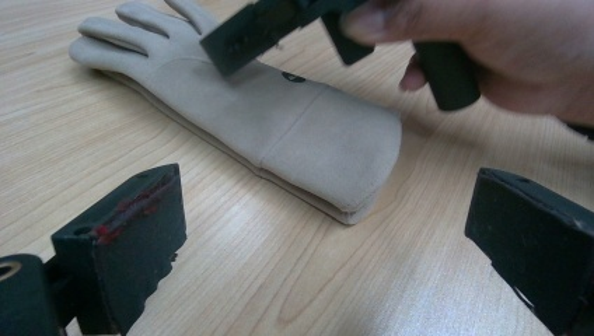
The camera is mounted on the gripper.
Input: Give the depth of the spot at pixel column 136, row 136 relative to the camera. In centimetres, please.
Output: 18.8 centimetres.
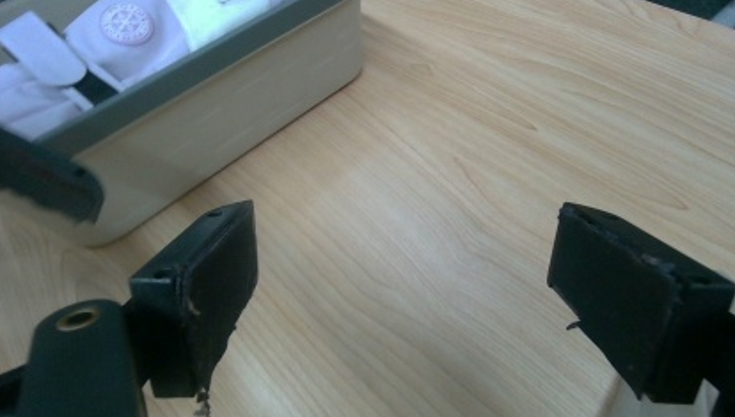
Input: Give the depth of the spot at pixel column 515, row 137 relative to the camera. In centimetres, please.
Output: 26.5 centimetres.
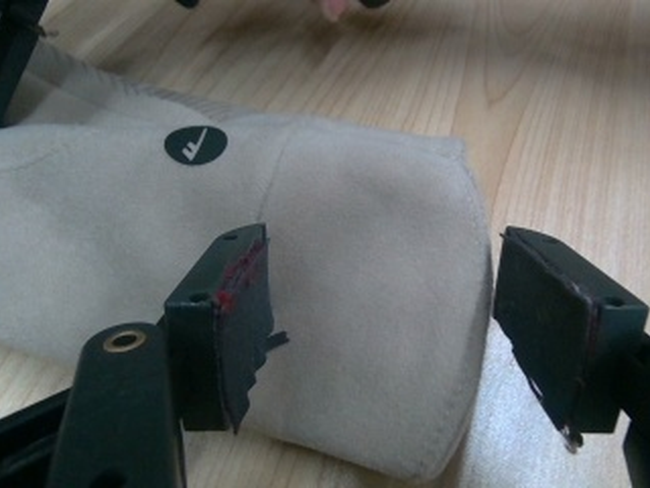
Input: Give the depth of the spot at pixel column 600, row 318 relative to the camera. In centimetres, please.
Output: 6.0 centimetres.
